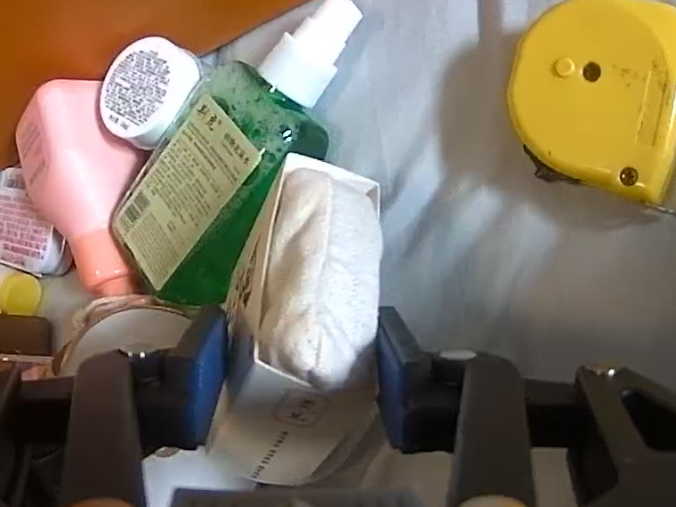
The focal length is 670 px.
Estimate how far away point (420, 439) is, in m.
0.095
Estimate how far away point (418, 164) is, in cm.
20.1
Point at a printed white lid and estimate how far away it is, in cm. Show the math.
Location: (155, 76)
Endpoints: (115, 135), (174, 43)
Size in pixels = sqrt((174 - 115)^2 + (135 - 43)^2) = 109 px
Physical size ≈ 3.9 cm
Depth = focal length * physical size / size in pixels = 670 * 3.9 / 109 = 24.0 cm
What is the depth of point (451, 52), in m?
0.206
